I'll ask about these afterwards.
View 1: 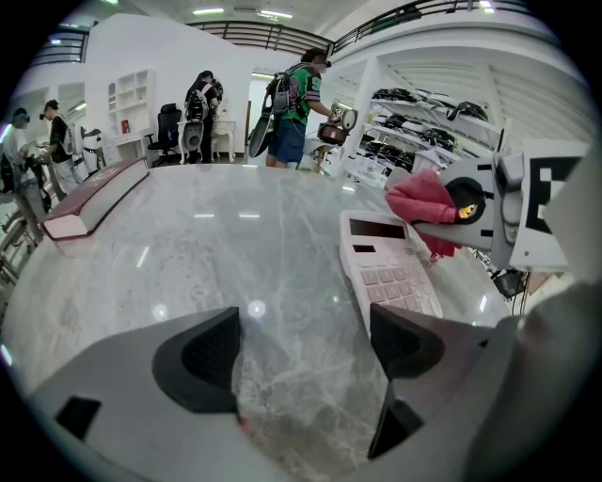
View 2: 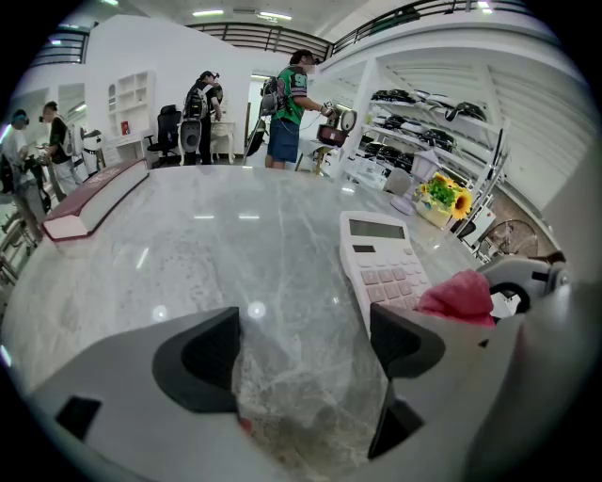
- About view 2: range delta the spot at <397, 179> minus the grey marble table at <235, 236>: 93.6 cm
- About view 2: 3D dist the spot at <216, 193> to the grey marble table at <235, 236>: 11.5 cm
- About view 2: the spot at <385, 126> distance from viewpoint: 151.8 cm
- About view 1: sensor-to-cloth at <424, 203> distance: 12.7 cm
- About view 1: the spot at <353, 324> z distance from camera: 11.2 cm
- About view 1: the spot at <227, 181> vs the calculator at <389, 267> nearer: the calculator at <389, 267>
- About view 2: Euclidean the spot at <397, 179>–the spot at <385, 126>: 116.6 cm
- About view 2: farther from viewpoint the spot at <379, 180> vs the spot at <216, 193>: the spot at <379, 180>
